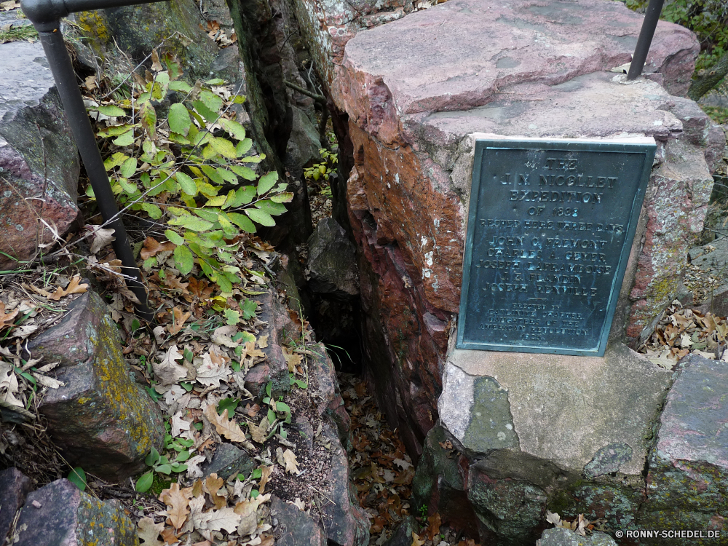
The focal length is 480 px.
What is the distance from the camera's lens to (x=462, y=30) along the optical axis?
12.2 ft

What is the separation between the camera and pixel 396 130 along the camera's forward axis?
3.07m

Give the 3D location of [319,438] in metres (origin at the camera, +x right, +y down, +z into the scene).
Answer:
(-0.28, 1.03, 2.97)

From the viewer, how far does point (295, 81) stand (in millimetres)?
9609

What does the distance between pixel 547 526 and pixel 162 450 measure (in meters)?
2.21

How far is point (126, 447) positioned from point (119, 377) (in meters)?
0.31

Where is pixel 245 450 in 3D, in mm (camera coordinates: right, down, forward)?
(-647, 974, 2613)

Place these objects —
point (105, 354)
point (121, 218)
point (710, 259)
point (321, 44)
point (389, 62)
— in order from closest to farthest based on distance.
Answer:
point (105, 354)
point (121, 218)
point (389, 62)
point (710, 259)
point (321, 44)

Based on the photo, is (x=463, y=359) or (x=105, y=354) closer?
(x=105, y=354)

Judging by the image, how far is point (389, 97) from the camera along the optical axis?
10.6 ft

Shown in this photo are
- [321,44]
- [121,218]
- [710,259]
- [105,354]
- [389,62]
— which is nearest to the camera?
[105,354]

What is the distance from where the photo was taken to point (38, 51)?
2.91 metres

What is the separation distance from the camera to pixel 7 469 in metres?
1.79

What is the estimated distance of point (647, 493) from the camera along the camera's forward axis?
2.54 meters

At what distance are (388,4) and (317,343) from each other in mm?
3815

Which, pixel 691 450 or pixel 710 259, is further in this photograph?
pixel 710 259

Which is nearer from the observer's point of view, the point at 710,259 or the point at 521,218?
the point at 521,218

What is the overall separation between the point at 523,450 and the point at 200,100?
2659 millimetres

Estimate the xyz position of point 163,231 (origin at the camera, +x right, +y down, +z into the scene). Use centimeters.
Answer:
(-129, -27, 307)

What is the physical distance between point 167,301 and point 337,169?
5.21m

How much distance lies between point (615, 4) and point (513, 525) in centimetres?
412

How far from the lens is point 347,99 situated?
3844 mm

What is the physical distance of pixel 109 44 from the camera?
3.67 m
